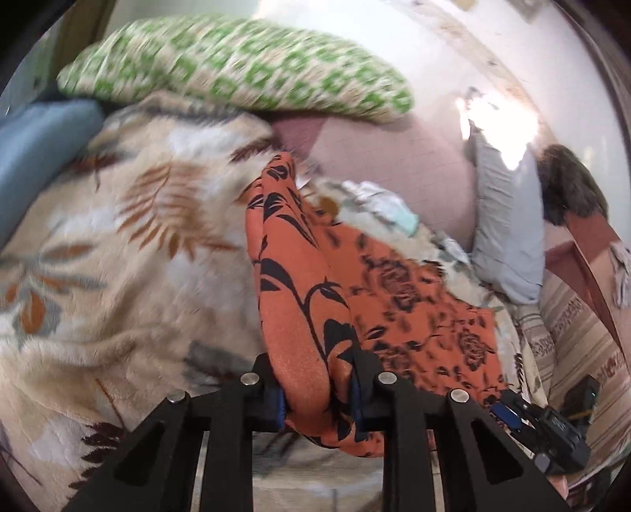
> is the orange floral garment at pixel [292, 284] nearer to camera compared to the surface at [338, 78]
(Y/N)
Y
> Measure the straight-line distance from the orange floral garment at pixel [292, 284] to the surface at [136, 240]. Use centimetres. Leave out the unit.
19.2
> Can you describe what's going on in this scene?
A black gripper is holding a piece of orange fabric with a black floral print above a soft, leaf-patterned blanket. Around it are a green and white patterned pillow or bolster, a blue item at the left and other pinkish and grey soft furnishings. A bright light glares off the pale surface in the background.
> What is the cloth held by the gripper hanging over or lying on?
A cream blanket with leaf patterns
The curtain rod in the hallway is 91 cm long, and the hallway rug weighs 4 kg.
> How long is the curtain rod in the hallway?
91 cm
